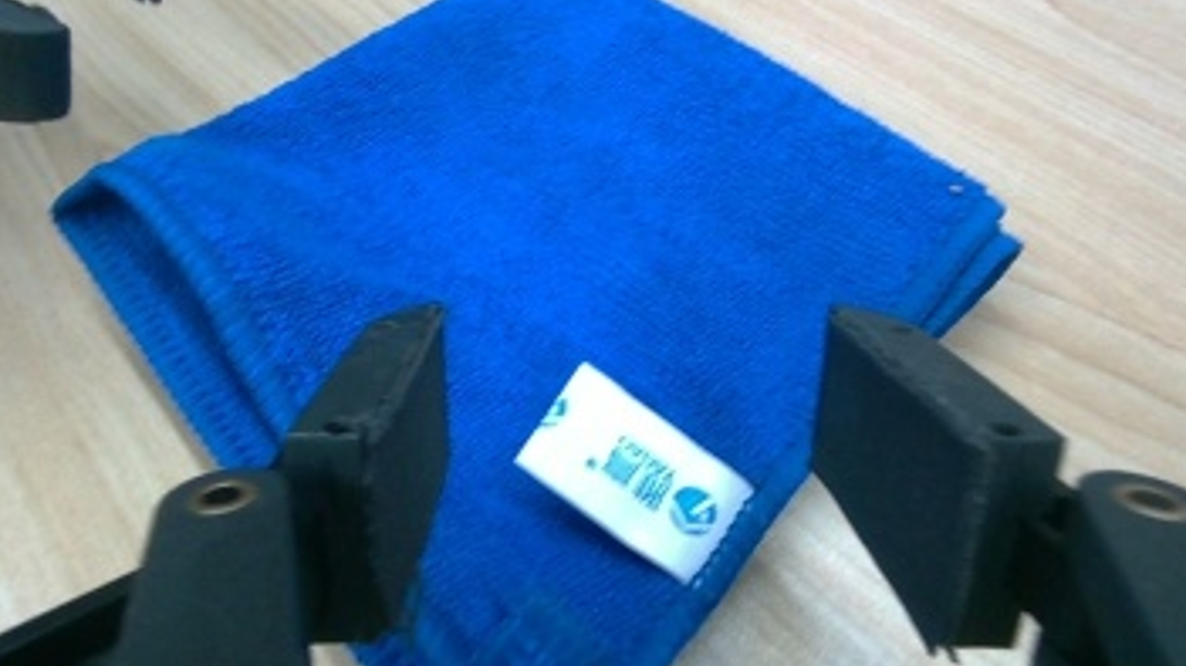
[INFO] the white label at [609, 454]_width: 1.9 centimetres.
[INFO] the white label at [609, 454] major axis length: 3.5 centimetres.
